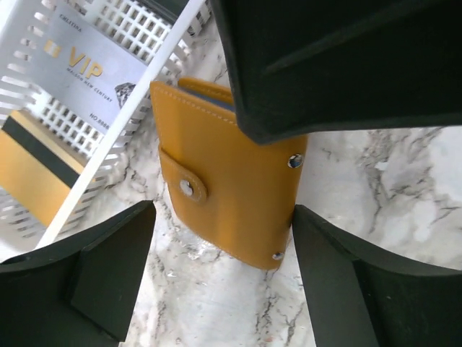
What distance lies between the card holder @ (233, 186) and the tips of the gripper in centimetres? Return JSON.
=> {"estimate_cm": 2.1}
What distance lies between the white basket @ (125, 30) and the tips of the gripper in centimetres? Return JSON.
=> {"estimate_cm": 15.0}
